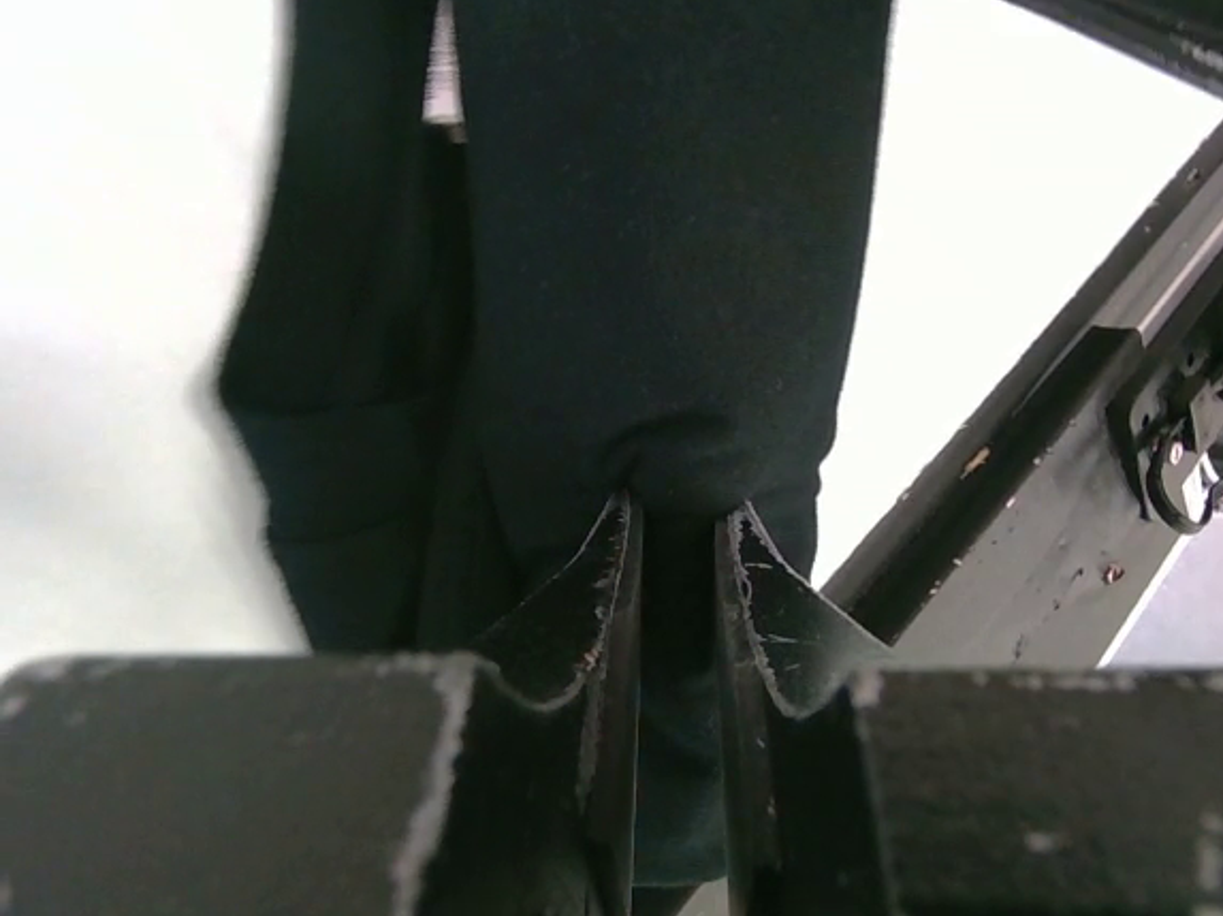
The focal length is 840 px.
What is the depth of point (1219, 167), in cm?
36.7
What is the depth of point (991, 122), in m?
0.254
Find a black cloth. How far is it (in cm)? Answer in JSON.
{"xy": [581, 306], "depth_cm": 14.2}
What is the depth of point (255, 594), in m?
0.149
